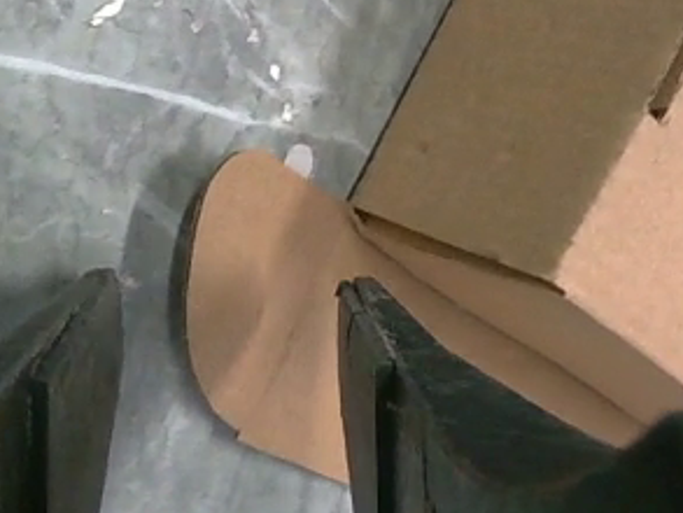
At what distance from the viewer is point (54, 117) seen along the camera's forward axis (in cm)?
13.8

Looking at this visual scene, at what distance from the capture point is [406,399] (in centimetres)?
9.8

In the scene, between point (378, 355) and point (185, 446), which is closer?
point (378, 355)

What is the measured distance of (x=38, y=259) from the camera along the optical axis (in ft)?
0.47

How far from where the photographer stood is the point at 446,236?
6.07 inches

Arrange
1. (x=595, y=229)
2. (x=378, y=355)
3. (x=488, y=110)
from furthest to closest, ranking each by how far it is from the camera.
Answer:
(x=488, y=110) > (x=595, y=229) > (x=378, y=355)

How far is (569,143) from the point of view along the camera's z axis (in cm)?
14.5

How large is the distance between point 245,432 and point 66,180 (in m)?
0.06

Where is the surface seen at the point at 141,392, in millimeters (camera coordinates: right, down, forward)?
(-36, 24, 162)

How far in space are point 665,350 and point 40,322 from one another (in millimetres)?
100

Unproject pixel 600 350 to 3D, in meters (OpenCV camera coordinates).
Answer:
(0.044, 0.016, 0.164)

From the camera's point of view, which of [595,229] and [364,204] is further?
[364,204]

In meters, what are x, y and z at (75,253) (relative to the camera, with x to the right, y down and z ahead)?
(-0.043, -0.001, 0.147)

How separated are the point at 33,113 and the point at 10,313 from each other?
0.03 m

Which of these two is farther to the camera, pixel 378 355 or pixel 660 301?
pixel 660 301

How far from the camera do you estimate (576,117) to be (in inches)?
5.75

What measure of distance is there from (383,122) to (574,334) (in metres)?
0.05

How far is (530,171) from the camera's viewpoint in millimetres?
148

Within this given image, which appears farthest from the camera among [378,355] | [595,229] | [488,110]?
[488,110]

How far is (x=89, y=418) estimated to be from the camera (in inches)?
4.89

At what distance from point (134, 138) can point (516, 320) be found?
77mm

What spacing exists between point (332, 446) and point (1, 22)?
10.5 centimetres

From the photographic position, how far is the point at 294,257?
171 mm
